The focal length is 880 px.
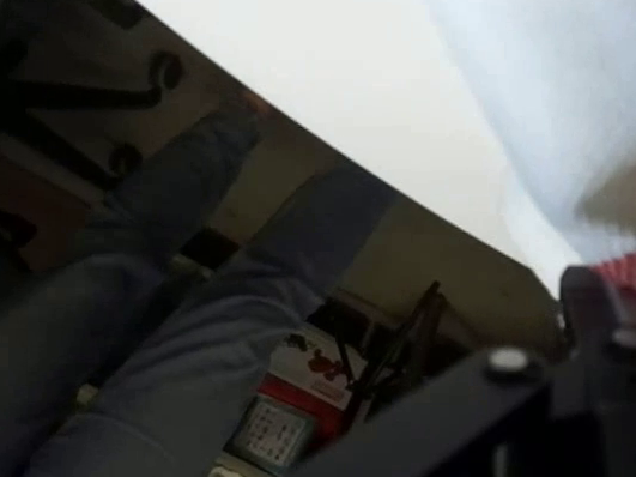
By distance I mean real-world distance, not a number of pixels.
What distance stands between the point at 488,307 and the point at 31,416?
116.4 centimetres

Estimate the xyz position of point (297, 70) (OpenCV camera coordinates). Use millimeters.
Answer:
(-6, -50, 265)

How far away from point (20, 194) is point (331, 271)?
2.968 ft

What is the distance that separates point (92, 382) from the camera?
122.6cm

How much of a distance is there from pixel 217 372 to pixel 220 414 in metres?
0.051

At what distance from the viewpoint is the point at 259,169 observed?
1.823m

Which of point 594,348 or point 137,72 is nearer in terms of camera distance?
point 594,348

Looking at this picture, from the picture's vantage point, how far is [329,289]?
123.2 cm

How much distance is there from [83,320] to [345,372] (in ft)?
3.575

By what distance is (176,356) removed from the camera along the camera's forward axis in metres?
1.108

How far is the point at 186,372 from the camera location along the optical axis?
3.610 ft

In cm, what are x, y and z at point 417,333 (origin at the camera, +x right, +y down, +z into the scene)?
(24.2, 23.1, 212.5)

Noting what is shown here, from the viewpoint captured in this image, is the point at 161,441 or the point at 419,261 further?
the point at 419,261

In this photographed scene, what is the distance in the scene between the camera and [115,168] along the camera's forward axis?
2018 mm

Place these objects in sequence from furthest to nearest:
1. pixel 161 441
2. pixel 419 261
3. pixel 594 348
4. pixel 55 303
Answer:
pixel 419 261, pixel 55 303, pixel 161 441, pixel 594 348

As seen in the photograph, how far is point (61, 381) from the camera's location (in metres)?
1.154

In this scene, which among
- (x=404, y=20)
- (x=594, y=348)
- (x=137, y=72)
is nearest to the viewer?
(x=594, y=348)

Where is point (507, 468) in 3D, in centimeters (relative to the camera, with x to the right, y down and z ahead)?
(2.6, 3.2, 11.9)

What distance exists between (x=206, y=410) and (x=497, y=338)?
1.179 meters

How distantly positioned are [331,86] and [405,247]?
5.600 feet

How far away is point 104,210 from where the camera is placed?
133.3 cm

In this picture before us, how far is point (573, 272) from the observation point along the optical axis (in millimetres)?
162
